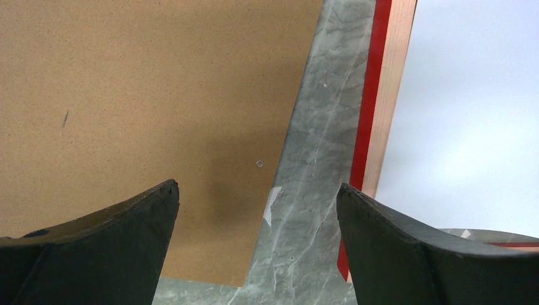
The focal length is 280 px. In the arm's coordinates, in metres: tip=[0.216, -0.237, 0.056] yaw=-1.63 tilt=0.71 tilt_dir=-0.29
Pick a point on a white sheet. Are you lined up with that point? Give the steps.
White sheet: at (459, 178)
Spot straight below the gripper: (248, 167)
Offset right in the image: about 0.174 m
Offset up in the image: about -0.015 m
Image right, in the arm's axes = (cos(yaw), sin(yaw)) = (cos(-1.63), sin(-1.63)) = (-0.059, -0.998)
Image up, in the arm's axes = (-sin(yaw), cos(yaw)) = (0.998, -0.059)
Move = offset right * image right + offset up * image up = 0.174 * (-0.059, -0.998) + (-0.015) * (0.998, -0.059) = (-0.025, -0.173) m
Goal = tip + move = (0.216, -0.237) + (-0.025, -0.173) = (0.191, -0.410) m
Distance to move = sqrt((-0.025)^2 + (-0.173)^2) = 0.175 m
Lined up (within 0.02 m)? 0.175 >= 0.02, so no
